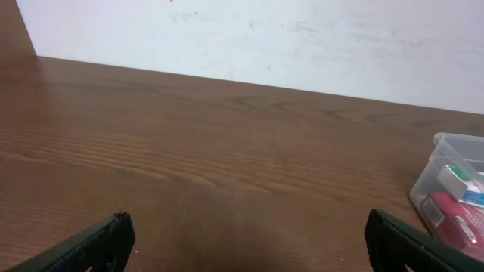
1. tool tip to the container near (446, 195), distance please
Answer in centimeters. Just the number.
31.7
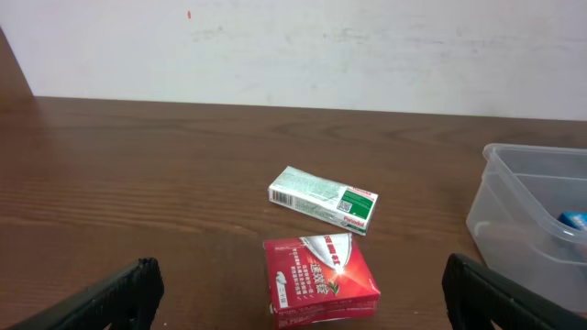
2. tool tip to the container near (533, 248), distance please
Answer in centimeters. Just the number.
23.5
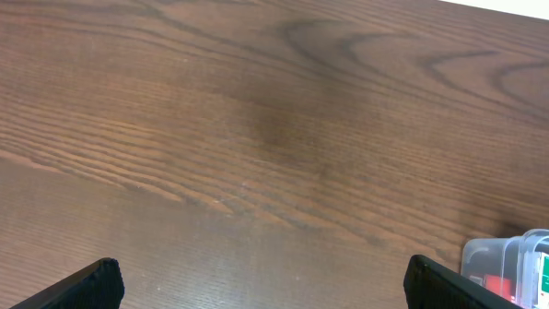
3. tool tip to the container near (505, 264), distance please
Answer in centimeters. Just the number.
32.8
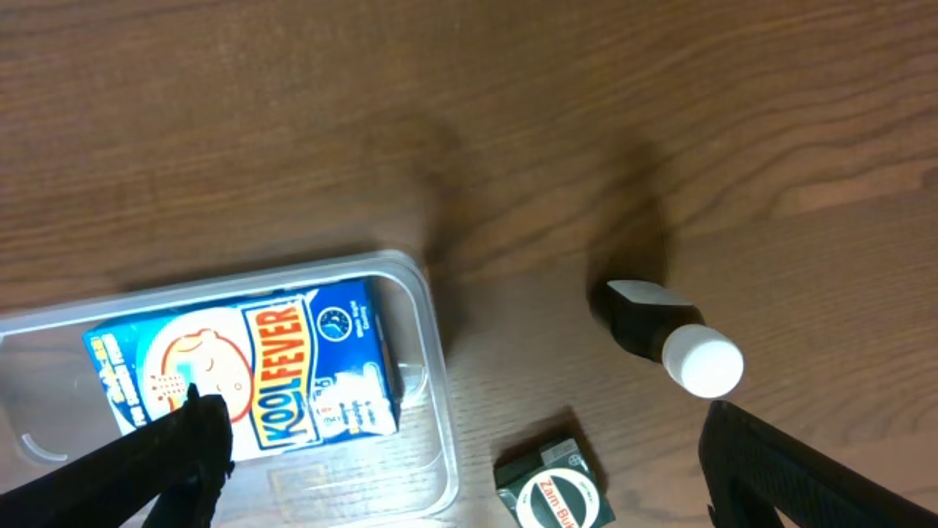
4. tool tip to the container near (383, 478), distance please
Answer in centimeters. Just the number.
28.8
